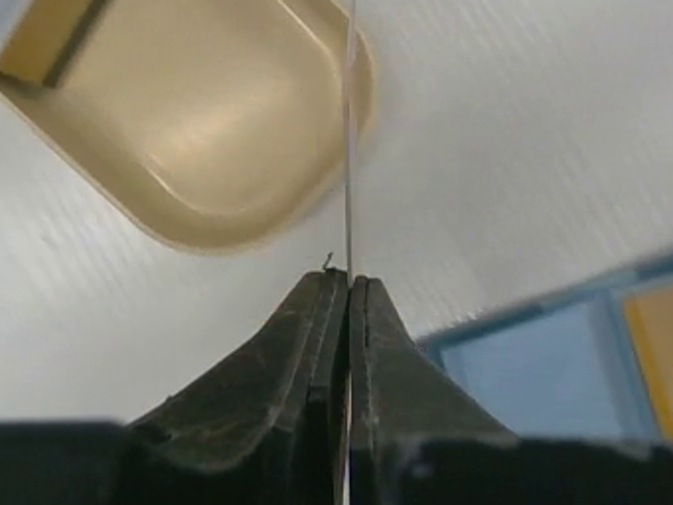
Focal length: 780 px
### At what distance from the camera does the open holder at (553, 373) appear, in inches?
approximately 12.3 in

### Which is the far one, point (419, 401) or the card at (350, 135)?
the card at (350, 135)

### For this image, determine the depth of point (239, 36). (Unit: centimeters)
approximately 30.0 cm

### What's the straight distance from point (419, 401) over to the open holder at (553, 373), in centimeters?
approximately 24.3 cm

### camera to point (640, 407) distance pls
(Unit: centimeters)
approximately 31.6 cm

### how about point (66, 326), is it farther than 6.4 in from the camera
yep

